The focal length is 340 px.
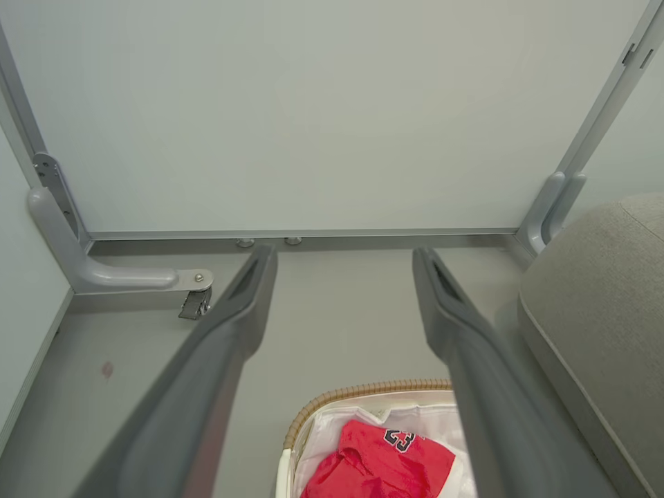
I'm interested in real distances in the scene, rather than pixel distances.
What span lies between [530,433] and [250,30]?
0.540 metres

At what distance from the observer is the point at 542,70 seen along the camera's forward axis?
1.869 feet

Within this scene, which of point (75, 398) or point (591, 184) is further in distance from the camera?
point (591, 184)

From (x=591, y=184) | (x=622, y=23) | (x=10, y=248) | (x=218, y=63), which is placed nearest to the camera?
(x=10, y=248)

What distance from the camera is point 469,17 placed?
0.492 m

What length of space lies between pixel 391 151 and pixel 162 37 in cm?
40.2

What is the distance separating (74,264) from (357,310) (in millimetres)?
482

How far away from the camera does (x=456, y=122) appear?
0.608 metres

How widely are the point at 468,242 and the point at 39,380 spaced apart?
91.5 cm

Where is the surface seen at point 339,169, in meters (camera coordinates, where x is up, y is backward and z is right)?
(0.151, -0.629, 0.017)

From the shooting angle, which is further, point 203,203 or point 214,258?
point 214,258

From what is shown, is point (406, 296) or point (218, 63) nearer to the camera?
point (218, 63)

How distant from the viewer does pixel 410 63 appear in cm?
52.2

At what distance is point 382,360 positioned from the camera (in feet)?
1.954

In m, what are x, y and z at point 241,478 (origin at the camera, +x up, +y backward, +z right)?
(-0.302, -0.444, -0.119)

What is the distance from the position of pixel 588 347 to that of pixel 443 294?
51.1 cm

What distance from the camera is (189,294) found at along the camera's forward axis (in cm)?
58.3

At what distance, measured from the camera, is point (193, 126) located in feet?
1.725

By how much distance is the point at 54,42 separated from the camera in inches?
16.41

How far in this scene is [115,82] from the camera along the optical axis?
0.463 meters

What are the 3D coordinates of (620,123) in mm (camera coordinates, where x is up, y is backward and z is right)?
(265, -673, 610)

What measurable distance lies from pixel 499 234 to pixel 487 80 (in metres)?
0.401

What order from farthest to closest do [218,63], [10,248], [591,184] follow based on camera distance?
[591,184] > [218,63] > [10,248]
